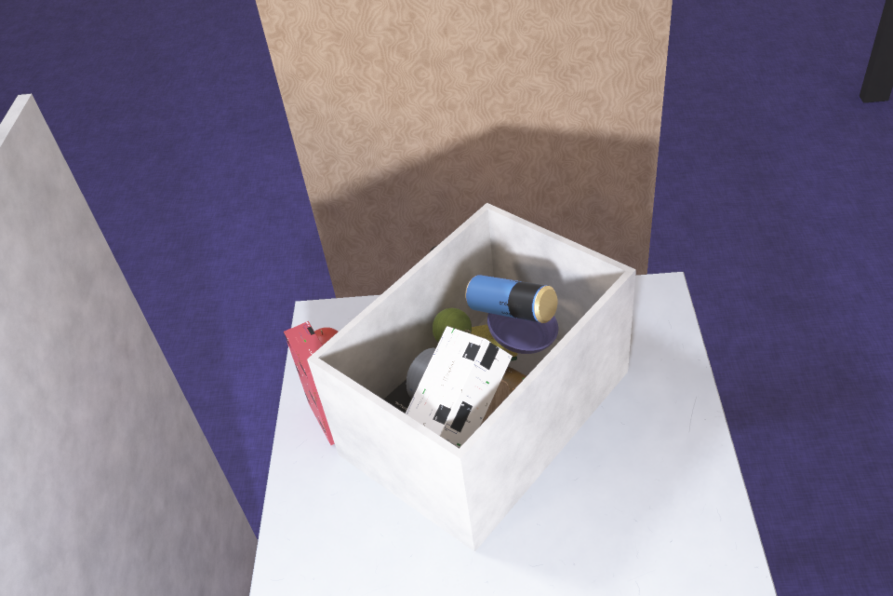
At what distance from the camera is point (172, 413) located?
166.6cm

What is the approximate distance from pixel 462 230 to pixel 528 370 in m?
0.251

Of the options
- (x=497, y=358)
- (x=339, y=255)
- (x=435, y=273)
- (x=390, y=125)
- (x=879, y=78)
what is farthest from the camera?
(x=879, y=78)

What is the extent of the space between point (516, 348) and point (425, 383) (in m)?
0.193

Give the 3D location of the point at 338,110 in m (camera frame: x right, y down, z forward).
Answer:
(-0.201, -0.347, 1.608)

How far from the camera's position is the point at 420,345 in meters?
1.324

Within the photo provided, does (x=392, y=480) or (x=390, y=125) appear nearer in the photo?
(x=392, y=480)

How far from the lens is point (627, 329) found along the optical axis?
1264 mm

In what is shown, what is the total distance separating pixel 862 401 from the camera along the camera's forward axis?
238.3 cm

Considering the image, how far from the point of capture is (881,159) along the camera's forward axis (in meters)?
3.086

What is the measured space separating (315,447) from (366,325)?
0.773 feet

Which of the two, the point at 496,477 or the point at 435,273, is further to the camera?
the point at 435,273

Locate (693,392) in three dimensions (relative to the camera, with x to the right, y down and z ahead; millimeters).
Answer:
(371, 142, 1307)

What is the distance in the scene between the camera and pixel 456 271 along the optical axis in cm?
131.5

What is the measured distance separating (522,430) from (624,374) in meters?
0.293

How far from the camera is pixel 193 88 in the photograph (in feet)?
12.785

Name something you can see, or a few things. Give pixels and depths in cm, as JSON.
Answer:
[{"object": "bowl", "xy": [522, 333], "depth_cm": 131.2}]

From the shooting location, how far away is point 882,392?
7.867 feet
